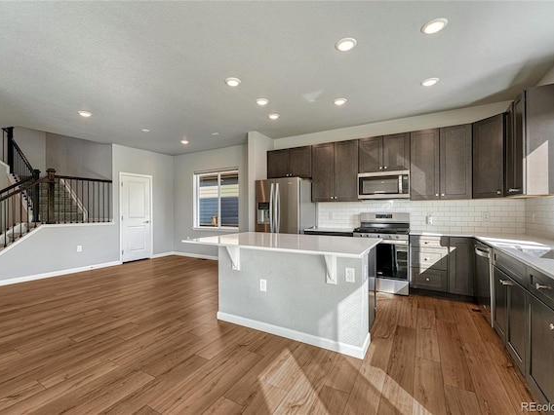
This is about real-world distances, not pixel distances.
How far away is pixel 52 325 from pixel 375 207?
4.62m

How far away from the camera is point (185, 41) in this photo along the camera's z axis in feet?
7.33

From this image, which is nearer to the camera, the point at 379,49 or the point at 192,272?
the point at 379,49

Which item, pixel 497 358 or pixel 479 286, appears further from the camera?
pixel 479 286

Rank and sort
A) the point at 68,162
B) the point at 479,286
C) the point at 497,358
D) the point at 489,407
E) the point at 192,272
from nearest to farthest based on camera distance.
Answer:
the point at 489,407 < the point at 497,358 < the point at 479,286 < the point at 192,272 < the point at 68,162

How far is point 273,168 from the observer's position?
202 inches

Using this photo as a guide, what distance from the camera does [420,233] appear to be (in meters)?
3.85

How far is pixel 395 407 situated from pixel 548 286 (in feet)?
3.70

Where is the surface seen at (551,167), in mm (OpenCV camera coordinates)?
(2571, -379, 2513)

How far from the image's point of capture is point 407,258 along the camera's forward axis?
376cm

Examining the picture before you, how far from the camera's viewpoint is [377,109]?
12.8 ft

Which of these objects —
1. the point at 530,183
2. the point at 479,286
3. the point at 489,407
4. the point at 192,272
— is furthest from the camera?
the point at 192,272

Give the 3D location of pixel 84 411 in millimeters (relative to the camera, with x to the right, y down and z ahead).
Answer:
(-1177, 1247, 1581)

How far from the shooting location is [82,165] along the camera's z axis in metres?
6.85

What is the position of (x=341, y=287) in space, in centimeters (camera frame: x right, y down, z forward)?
(56, 69, 228)

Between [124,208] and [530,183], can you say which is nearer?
[530,183]

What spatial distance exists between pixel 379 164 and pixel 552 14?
2.36m

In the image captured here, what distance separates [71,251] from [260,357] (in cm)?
495

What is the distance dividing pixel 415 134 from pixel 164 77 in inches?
137

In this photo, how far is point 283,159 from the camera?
503 centimetres

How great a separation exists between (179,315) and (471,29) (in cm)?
393

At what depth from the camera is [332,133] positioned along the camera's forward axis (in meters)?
4.94

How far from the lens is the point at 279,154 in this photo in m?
5.08
